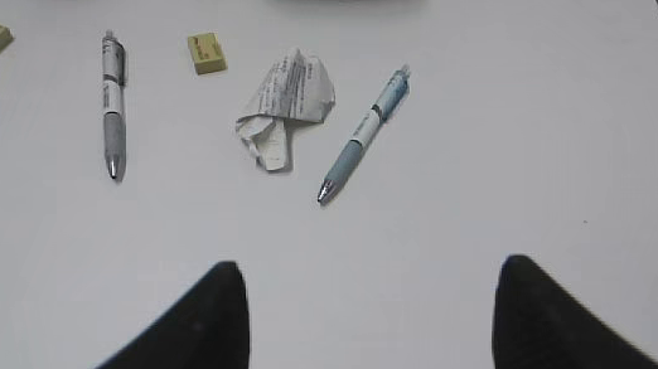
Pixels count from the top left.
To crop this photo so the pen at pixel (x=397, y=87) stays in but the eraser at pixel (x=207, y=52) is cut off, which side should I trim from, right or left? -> left
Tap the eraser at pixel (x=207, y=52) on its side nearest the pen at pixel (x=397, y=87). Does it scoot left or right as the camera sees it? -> left
